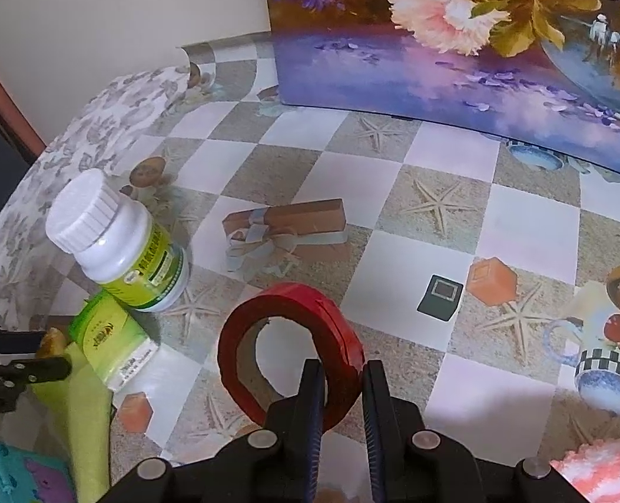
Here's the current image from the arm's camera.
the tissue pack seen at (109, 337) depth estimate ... 8.2 in.
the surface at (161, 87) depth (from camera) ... 18.1 in.
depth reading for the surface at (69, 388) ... 8.8 in.
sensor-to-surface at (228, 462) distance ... 2.6 in.
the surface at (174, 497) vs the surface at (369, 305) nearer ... The surface at (174, 497).
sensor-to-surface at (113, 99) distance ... 19.9 in.
